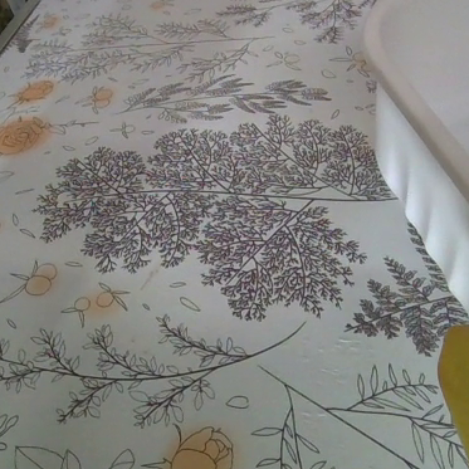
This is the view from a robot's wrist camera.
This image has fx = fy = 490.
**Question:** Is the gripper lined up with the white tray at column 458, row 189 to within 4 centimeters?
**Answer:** Nope

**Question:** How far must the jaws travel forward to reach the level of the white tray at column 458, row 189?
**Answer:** 3 centimeters from the fingertips.

